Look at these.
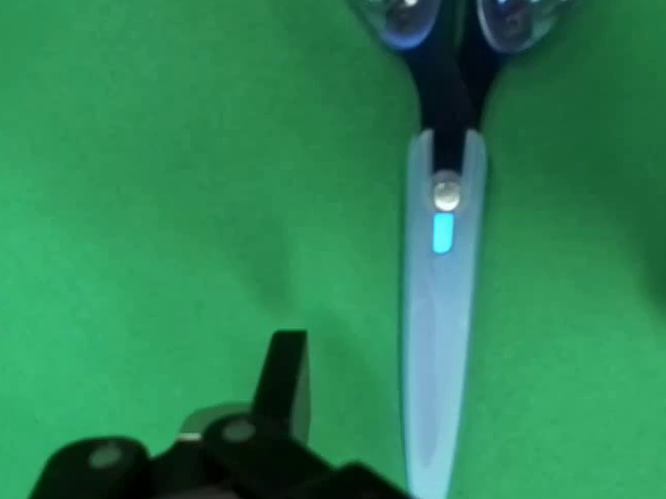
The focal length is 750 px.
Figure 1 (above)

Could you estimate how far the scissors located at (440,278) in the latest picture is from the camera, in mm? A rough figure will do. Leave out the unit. 170
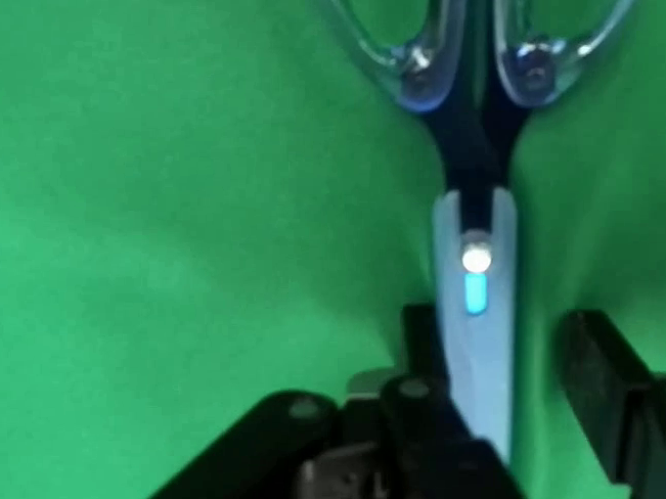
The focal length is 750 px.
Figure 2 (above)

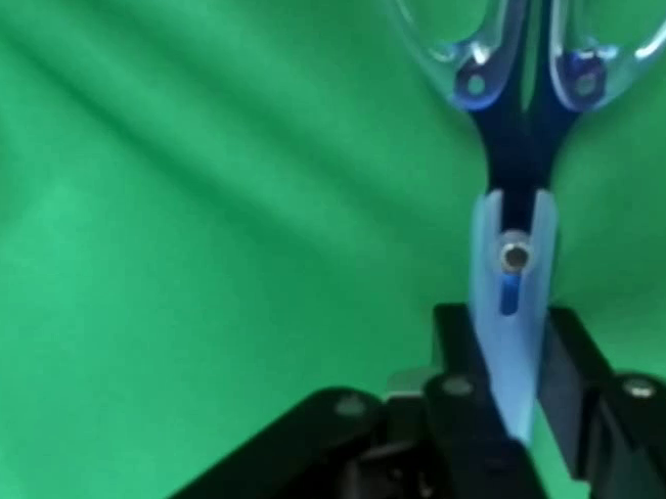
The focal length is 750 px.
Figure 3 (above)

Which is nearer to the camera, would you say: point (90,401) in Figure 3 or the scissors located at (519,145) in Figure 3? scissors located at (519,145) in Figure 3
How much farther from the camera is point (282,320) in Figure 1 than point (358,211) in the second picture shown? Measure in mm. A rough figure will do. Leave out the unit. 26
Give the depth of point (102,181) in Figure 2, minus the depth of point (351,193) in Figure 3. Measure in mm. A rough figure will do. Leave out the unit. -90
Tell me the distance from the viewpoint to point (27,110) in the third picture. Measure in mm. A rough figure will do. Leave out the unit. 249
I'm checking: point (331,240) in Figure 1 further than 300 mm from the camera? no
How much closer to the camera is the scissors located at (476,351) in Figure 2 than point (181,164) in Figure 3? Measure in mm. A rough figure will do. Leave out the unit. 94
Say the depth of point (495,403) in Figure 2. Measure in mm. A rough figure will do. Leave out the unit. 158
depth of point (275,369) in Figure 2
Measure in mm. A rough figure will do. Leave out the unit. 171
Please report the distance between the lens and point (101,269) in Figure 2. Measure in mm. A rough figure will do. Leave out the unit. 163
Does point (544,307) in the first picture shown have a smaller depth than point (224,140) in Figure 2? no
